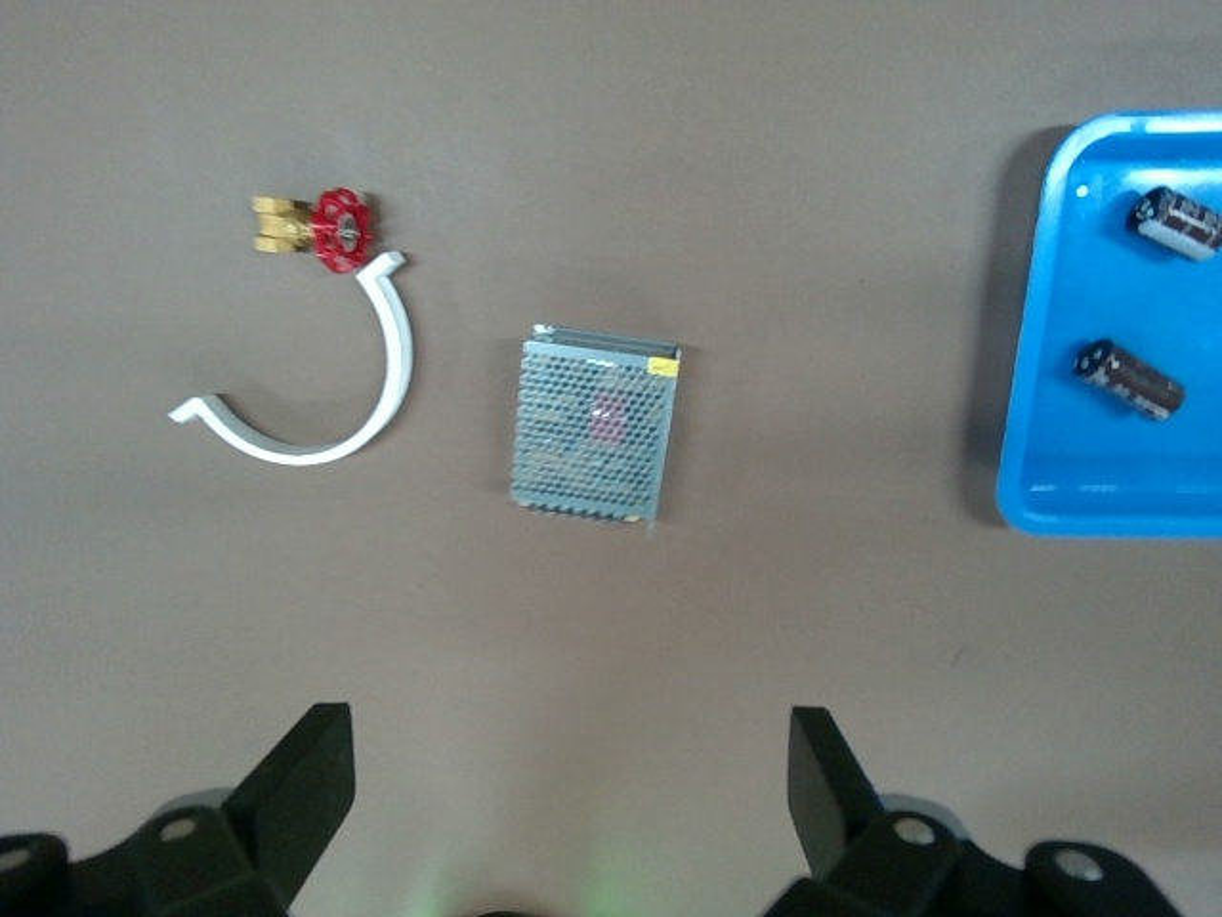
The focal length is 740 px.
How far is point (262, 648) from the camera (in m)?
0.59
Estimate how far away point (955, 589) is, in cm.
54.8
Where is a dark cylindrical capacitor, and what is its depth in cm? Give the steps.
Location: (1104, 363)
Endpoints: (1081, 350), (1175, 409)
Apparent span = sqrt((1175 - 1081)^2 + (409 - 350)^2) = 111 px
True span ≈ 6.8 cm
Distance = focal length * true span / apparent span = 740 * 6.8 / 111 = 45.3 cm
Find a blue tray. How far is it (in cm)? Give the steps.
Location: (1089, 467)
Endpoints: (1109, 115), (1109, 535)
Apparent span = 535 - 115 = 420 px
True span ≈ 26.4 cm
Distance = focal length * true span / apparent span = 740 * 26.4 / 420 = 46.5 cm
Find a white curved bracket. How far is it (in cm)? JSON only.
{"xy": [210, 409], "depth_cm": 51.2}
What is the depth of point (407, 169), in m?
0.48
